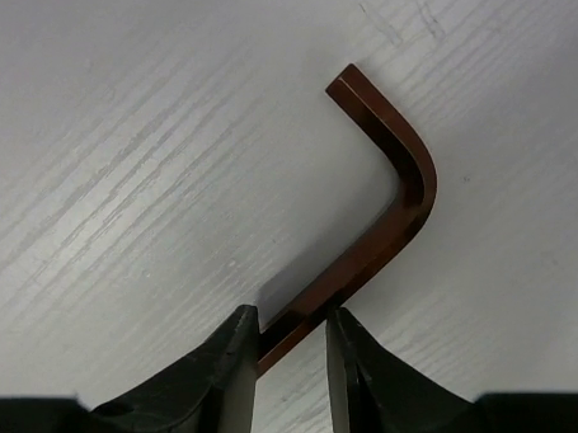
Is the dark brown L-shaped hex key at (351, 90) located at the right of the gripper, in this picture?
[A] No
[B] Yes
[B]
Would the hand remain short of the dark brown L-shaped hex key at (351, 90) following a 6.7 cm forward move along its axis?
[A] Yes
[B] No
[B]
